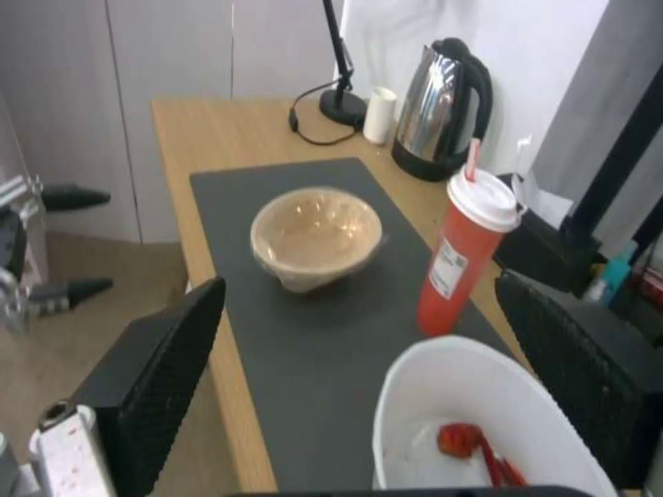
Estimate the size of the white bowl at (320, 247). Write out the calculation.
Physical size ≈ 15.3 cm
Edge pixels: (295, 189), (335, 279)
Size in the image = √((335 − 295)² + (279 − 189)²) = 98 px
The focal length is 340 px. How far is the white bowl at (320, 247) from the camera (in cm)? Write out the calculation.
Depth = focal length × physical size ÷ size in the image = 340 × 15.3 ÷ 98 = 53.1 cm
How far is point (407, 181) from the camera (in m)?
0.806
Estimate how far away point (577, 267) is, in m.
0.578
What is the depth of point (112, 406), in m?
0.069
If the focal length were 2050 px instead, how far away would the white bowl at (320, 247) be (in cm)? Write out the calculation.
Depth = focal length × physical size ÷ size in the image = 2050 × 15.3 ÷ 98 = 320.1 cm
